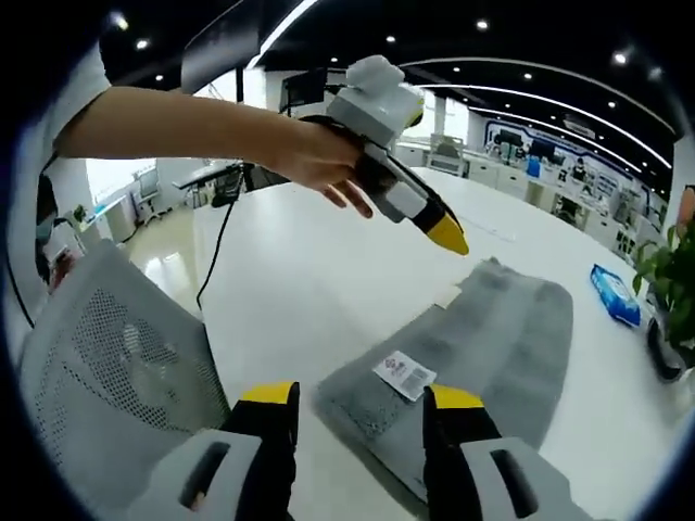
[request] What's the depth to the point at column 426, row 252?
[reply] 14.7 in
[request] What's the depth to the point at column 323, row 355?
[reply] 8.3 in
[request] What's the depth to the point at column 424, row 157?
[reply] 108.9 in
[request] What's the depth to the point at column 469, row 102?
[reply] 176.9 in
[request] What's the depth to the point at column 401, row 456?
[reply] 5.1 in
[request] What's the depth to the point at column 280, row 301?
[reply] 10.8 in
